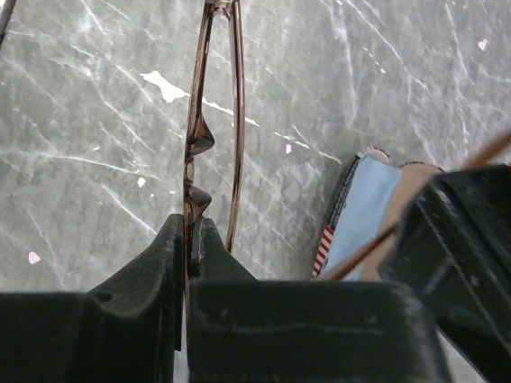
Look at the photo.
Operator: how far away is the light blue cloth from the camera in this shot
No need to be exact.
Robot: In this image, the depth of the light blue cloth is roughly 39 cm.
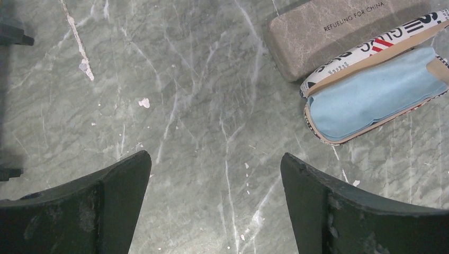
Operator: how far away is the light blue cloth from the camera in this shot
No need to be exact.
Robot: In this image, the depth of the light blue cloth is roughly 25 cm.
